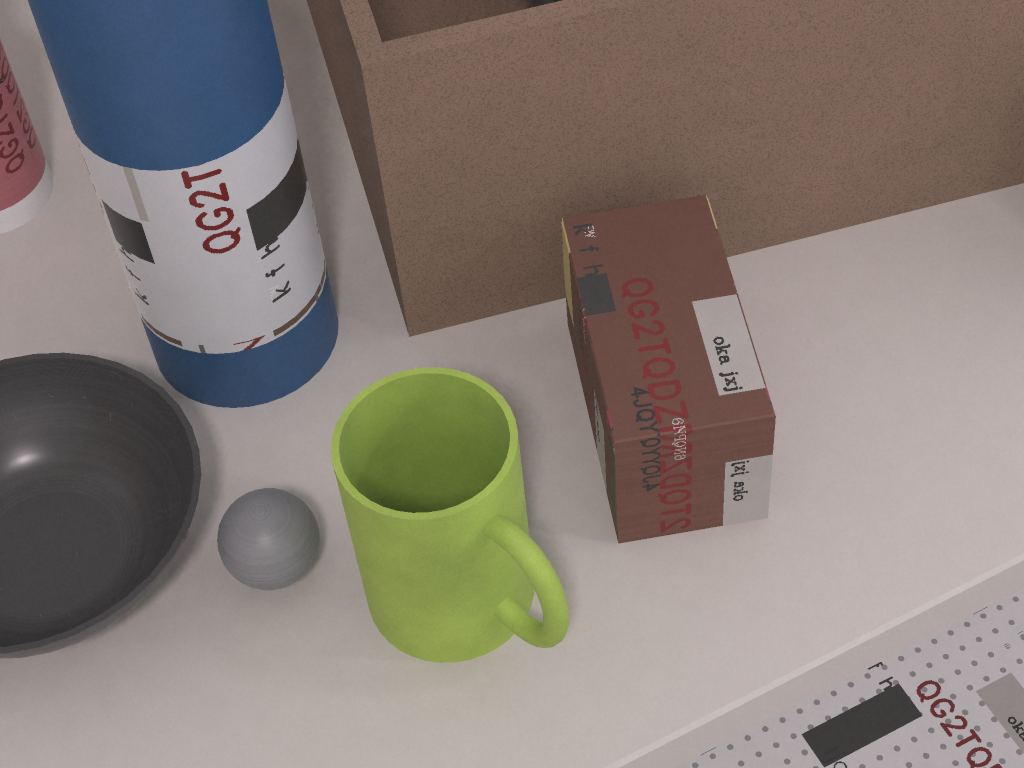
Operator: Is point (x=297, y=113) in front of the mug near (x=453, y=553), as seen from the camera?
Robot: No.
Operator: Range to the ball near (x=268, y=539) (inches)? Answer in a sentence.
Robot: The depth of the ball near (x=268, y=539) is 29.5 inches.
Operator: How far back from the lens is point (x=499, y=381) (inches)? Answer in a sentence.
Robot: The estimated depth of point (x=499, y=381) from the camera is 33.1 inches.
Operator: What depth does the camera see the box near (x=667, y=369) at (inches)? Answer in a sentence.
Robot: The box near (x=667, y=369) lies at roughly 29.2 inches from the camera.
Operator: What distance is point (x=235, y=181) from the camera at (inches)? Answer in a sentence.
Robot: The scene depth at point (x=235, y=181) is 28.9 inches.
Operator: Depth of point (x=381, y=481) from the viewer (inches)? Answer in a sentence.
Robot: Judging by eye, point (x=381, y=481) is 29.5 inches from the camera.
